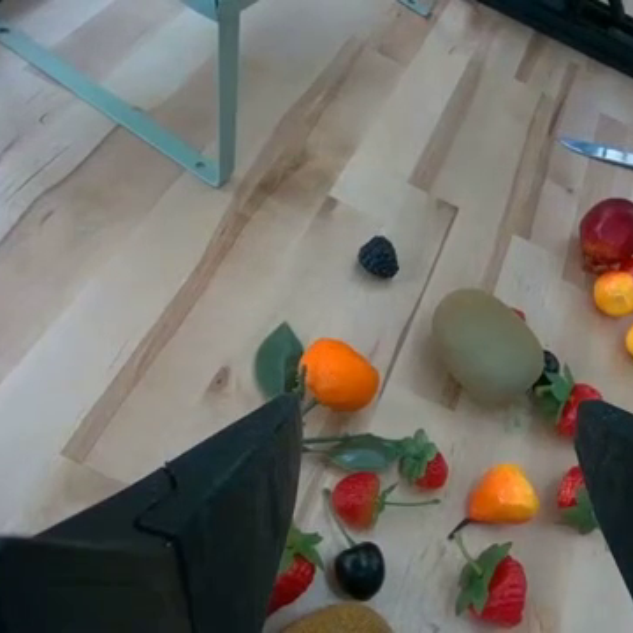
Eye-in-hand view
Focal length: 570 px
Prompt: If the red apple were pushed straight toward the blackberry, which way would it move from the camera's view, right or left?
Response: Left.

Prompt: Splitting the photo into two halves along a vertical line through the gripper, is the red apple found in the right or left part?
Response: Right.

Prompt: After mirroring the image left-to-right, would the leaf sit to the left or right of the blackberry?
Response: Right.

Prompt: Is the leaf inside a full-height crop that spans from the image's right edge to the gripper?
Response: No.

